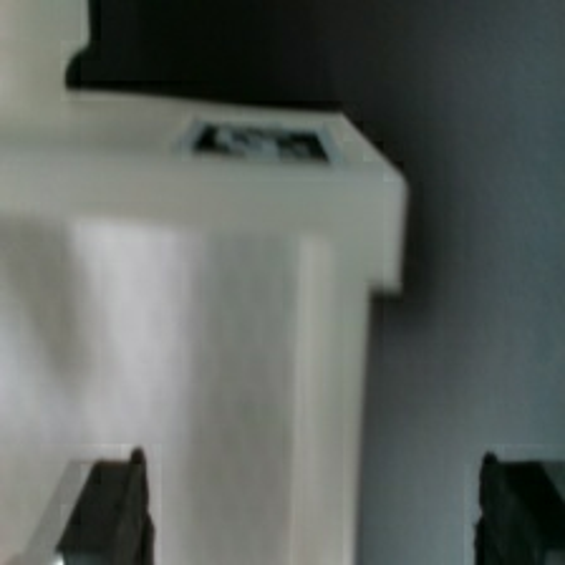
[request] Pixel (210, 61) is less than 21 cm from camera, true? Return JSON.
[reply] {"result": true}
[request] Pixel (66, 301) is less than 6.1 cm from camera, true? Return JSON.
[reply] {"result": false}
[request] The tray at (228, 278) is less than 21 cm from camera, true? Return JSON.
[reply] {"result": true}
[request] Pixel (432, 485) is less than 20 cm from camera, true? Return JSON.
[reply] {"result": true}
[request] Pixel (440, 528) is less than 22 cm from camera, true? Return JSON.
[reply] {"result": true}
